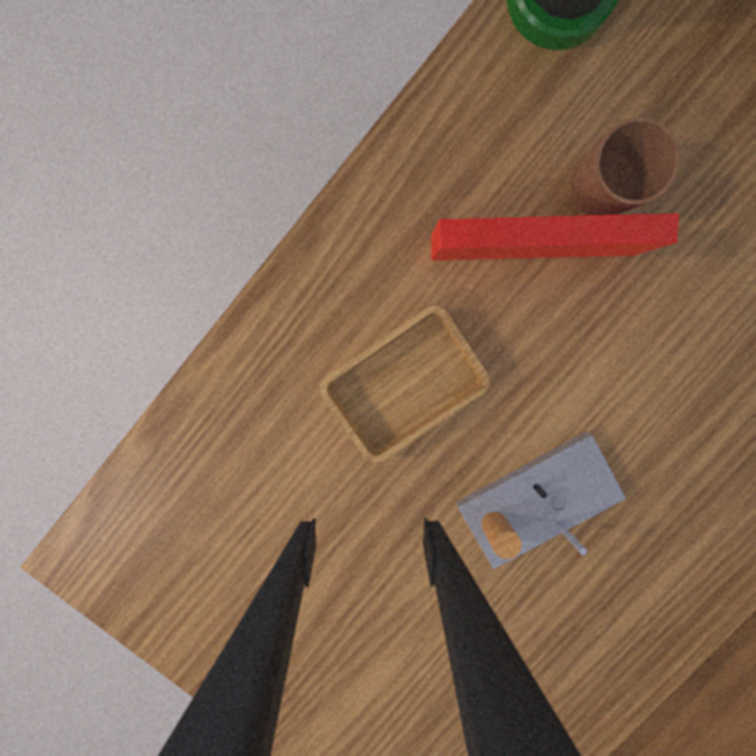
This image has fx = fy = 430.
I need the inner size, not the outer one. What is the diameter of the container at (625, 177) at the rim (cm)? 6
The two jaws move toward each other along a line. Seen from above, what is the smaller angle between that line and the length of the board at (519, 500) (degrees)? 30
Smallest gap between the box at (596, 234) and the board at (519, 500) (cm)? 16
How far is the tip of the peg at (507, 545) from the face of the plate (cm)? 4
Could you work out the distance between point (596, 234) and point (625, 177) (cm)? 9
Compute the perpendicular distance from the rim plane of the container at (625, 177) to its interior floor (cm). 5
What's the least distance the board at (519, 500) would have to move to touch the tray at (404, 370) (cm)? 8
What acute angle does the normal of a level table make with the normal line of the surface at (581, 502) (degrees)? 0
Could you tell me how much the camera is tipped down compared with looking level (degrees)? 84
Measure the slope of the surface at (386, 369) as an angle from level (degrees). 0
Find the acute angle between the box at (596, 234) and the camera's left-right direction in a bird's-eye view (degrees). 1
